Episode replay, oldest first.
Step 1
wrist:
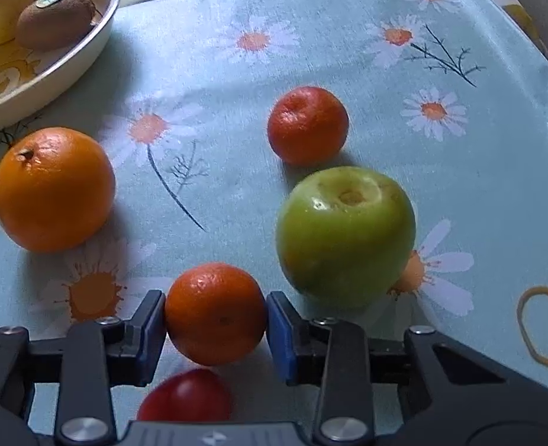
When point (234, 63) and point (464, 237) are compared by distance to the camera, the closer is point (464, 237).
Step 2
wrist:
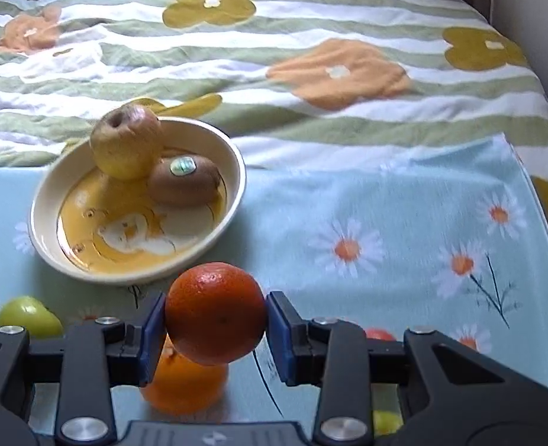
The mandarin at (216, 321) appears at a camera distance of 4.9 inches.
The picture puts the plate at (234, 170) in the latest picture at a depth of 15.1 inches.
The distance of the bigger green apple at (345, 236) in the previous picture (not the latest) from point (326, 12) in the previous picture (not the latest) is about 8.4 inches.
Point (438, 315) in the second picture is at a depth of 12.4 inches.
